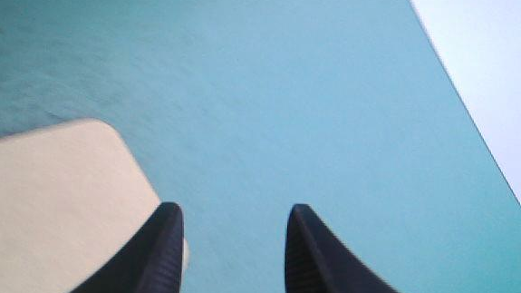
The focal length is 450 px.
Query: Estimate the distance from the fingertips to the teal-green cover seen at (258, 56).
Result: Around 23.0 cm
